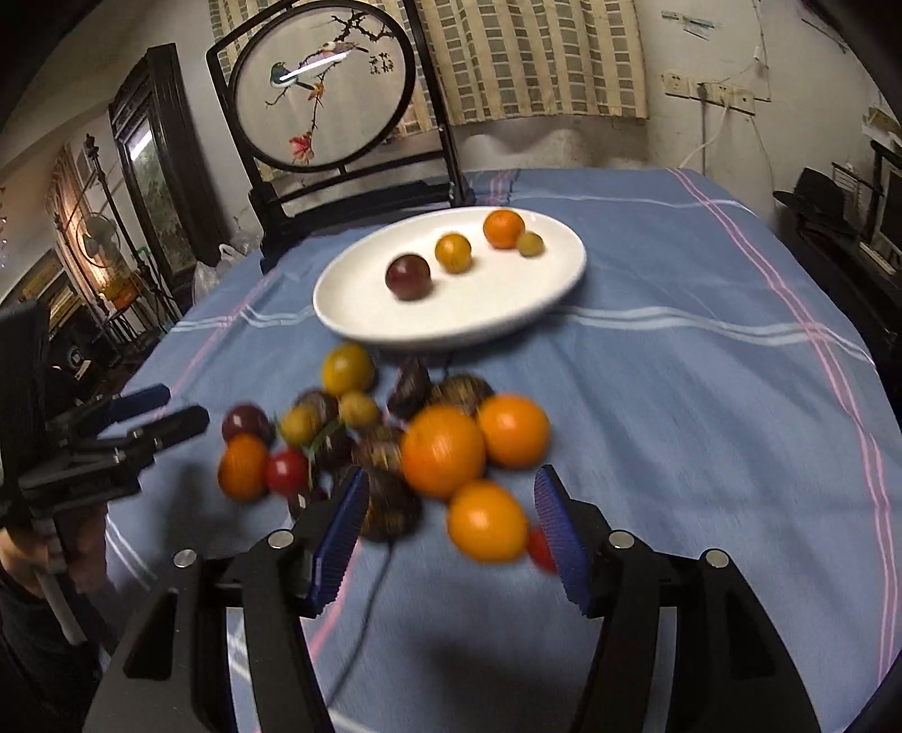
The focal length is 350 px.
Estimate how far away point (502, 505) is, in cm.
14.2
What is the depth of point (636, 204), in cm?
39.7
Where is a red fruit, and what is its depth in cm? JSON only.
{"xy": [536, 546], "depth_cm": 13.3}
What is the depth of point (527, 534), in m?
0.14
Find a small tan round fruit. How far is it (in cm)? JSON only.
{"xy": [530, 245], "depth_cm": 31.9}
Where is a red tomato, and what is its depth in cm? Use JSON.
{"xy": [286, 469], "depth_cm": 18.5}
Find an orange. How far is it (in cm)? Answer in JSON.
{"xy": [443, 446], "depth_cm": 15.1}
